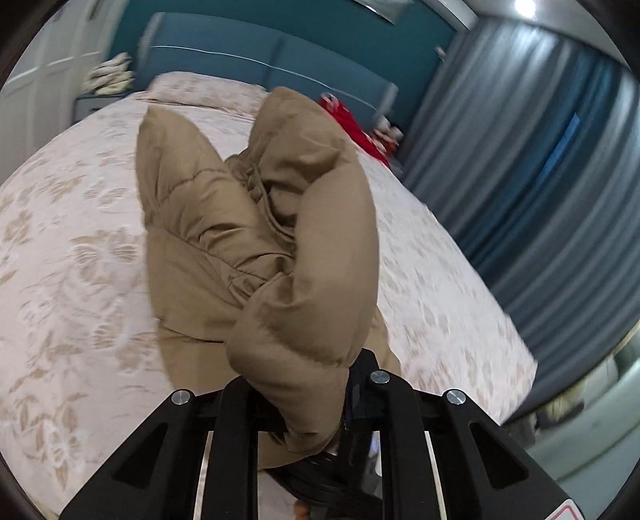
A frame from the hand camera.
**Question:** How far is the spot at pixel column 485, row 179 from me, looking through this camera? A rough figure will do.
**Answer:** 1277 mm.

**Question:** Tell me the distance from the camera to the spot at pixel column 146, row 295. A rough figure will do.
**Answer:** Around 288 mm.

**Question:** From where this photo was taken, how far away is the spot at pixel column 505, row 261? A rough figure will do.
**Answer:** 1166 mm from the camera.

**Question:** what depth is the spot at pixel column 412, row 82 at
A rough figure will do.
**Answer:** Depth: 1642 mm.

**Question:** From where this photo was taken, how far away is the spot at pixel column 278, row 401? A rough figure will do.
**Answer:** The spot at pixel column 278, row 401 sits about 67 mm away.

**Question:** Where along the depth axis is the spot at pixel column 399, row 246, counting from the camera? A rough figure will do.
**Answer:** Approximately 756 mm.

